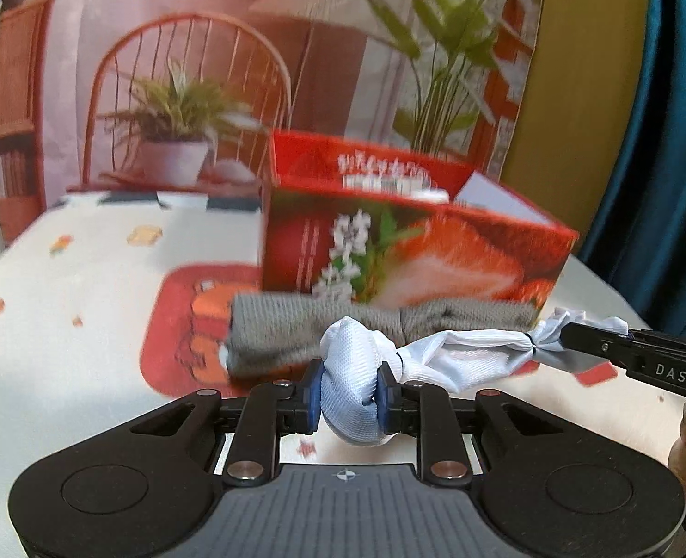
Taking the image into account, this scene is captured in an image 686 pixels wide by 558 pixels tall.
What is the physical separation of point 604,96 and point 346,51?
2.022ft

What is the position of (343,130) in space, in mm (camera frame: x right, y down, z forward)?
(1, -276, 603)

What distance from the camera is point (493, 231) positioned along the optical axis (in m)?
0.25

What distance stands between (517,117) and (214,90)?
616mm

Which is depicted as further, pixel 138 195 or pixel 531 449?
pixel 138 195

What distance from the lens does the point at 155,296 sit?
0.28m

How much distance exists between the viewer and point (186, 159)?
57.2 cm

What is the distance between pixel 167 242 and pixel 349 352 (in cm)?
31.4

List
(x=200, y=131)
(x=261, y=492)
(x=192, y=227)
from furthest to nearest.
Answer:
(x=200, y=131), (x=192, y=227), (x=261, y=492)

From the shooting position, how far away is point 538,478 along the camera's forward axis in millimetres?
50

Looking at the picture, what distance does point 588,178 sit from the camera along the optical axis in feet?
2.15

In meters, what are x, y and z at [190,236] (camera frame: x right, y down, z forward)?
(-0.179, -0.051, 0.379)

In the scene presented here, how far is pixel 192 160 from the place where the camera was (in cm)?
57.5

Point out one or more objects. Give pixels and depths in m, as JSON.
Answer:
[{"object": "box", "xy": [423, 256], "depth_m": 0.251}]

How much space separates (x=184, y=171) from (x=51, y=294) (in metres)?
0.40

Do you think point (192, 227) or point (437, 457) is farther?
point (192, 227)

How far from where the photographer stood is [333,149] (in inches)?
15.66

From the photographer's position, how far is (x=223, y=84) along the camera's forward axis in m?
0.51
